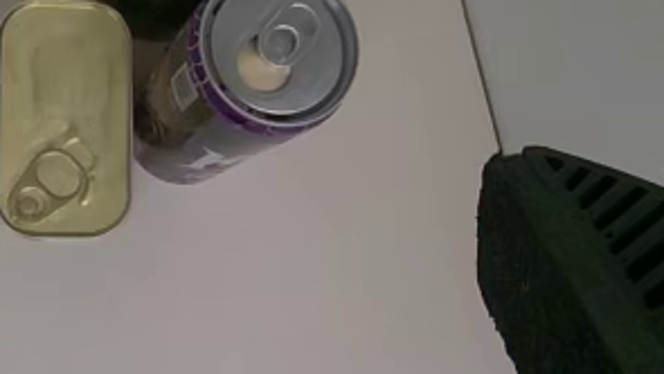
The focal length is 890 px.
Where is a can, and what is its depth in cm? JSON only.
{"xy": [257, 68], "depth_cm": 28.6}
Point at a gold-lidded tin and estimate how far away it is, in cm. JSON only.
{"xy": [64, 57], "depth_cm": 37.2}
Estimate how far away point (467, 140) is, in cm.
47.1
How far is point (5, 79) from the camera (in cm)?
36.5
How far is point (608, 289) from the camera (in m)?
0.09
